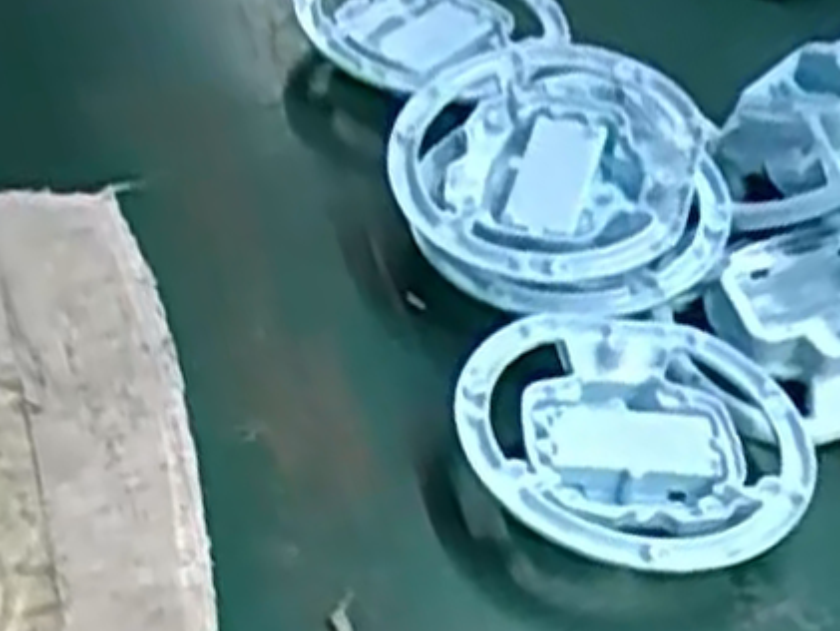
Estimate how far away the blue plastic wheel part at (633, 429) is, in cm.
45.6
